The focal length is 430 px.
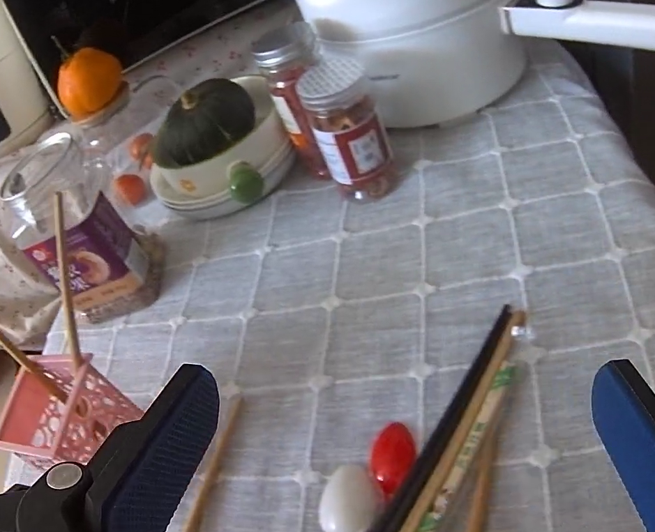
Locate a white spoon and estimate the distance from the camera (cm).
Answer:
(347, 503), 28.2 cm

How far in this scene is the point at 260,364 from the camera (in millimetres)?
389

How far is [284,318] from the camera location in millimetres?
411

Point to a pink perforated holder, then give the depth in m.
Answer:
[64,420], 0.277 m

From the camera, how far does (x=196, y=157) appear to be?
488mm

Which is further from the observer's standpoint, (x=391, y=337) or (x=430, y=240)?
(x=430, y=240)

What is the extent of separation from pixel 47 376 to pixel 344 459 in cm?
22.3

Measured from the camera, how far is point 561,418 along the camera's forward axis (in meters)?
0.273

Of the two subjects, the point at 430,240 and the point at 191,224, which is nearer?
the point at 430,240

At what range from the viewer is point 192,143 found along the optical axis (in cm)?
48.3

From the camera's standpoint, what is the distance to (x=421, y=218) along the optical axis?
0.425 m

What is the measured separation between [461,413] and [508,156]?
24.7 centimetres

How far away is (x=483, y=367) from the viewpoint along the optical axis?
314 mm

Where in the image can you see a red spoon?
(392, 451)

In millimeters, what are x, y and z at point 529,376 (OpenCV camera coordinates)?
(124, 72, 299)

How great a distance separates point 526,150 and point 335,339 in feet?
0.790

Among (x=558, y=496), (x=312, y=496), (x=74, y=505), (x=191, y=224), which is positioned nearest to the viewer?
(x=74, y=505)

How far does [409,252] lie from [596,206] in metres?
0.155

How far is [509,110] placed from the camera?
0.476m

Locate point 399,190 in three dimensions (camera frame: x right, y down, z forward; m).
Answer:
(0.065, -0.068, 0.459)
